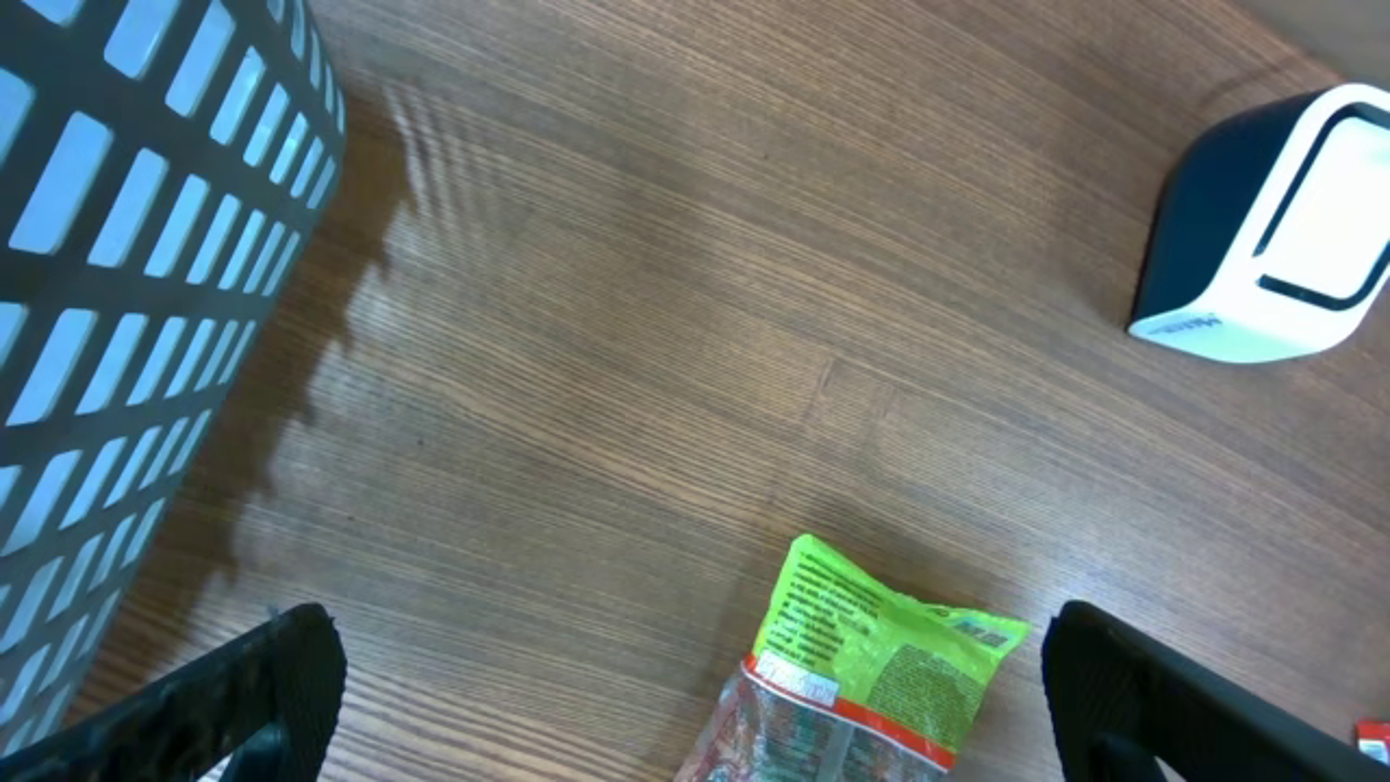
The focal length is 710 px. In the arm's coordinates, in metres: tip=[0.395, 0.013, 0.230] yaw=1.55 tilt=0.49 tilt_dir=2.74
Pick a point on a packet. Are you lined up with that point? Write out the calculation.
Packet: pixel (852, 694)
Spot straight below the gripper: (594, 461)
Error right in the image ≈ 0.122 m
Error up in the image ≈ -0.111 m
Image right, in the arm's axes = (cos(yaw), sin(yaw)) = (cos(1.55), sin(1.55)) = (0.021, 1.000)
Image up, in the arm's axes = (-sin(yaw), cos(yaw)) = (-1.000, 0.021)
Move = error right × image right + error up × image up = 0.122 × (0.021, 1.000) + (-0.111) × (-1.000, 0.021) = (0.114, 0.120) m
New position = tip + move = (0.395, 0.013) + (0.114, 0.120) = (0.509, 0.133) m
Distance to move = √(0.114² + 0.120²) = 0.166 m
Lined up (within 0.02 m)? 0.166 ≥ 0.02, so no
